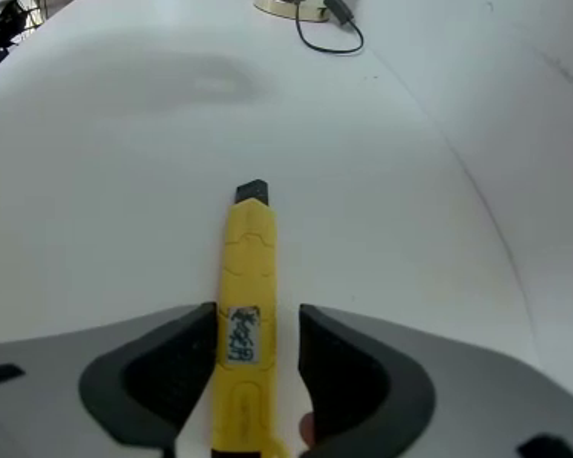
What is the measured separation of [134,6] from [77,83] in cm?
29.2

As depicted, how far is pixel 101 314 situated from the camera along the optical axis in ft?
0.34

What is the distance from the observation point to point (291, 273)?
140 millimetres

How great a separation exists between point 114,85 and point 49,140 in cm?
8.9

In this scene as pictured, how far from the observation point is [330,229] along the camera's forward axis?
6.20 inches

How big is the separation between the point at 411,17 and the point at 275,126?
0.27 m

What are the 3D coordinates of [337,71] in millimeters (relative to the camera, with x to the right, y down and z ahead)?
(71, -197, 253)

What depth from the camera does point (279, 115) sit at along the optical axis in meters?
0.19

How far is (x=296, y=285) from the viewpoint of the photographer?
5.41 inches

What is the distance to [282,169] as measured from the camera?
169mm

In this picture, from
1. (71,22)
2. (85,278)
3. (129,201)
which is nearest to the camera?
(85,278)

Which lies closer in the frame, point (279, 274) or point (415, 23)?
point (279, 274)

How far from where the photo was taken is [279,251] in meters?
0.14

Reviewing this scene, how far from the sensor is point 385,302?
0.479 feet

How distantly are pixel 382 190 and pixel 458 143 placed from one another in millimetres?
141

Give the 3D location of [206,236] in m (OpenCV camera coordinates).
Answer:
(-0.048, 0.005, 0.135)

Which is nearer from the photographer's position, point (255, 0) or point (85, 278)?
point (85, 278)

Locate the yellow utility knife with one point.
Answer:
[250,253]
